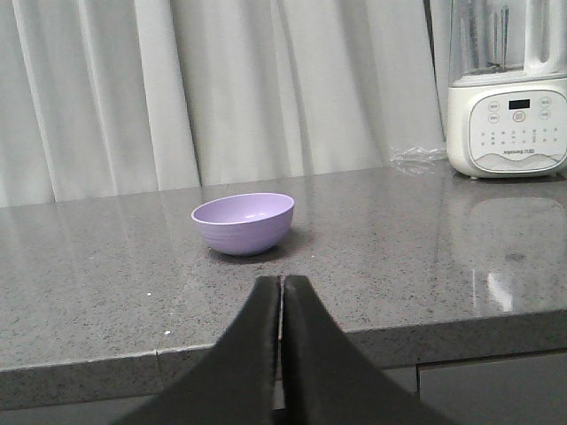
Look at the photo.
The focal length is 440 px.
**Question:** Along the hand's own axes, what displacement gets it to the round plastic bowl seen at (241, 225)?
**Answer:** left 44 millimeters, down 140 millimeters and forward 361 millimeters

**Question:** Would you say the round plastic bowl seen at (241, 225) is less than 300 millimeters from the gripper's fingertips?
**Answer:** no

